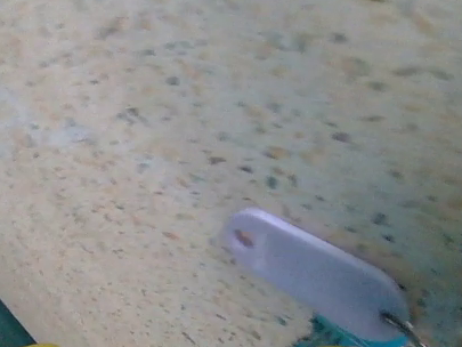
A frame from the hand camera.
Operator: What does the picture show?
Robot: A pale lilac plastic tag with a metal ring lies on a speckled cream surface, with something teal beside it at the bottom edge.
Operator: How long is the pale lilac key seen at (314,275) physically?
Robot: 4.4 centimetres
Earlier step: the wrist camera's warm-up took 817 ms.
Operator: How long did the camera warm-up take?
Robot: 817 ms
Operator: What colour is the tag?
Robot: Pale lilac
